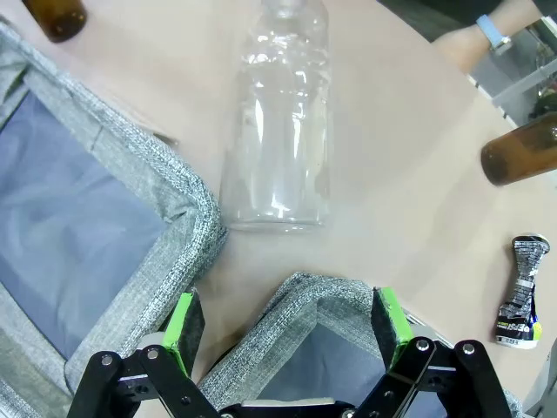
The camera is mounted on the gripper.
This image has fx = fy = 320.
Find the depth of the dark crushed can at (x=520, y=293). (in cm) Maybe 26.4 centimetres.
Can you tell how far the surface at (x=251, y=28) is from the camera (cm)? About 29.0 centimetres.
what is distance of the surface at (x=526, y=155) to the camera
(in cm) That's 24.5 centimetres.
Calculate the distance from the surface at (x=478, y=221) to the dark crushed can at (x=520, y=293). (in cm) About 9.5 centimetres, straight-line.
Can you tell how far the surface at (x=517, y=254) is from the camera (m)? It's 0.282 metres away.
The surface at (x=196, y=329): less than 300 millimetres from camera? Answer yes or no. Yes
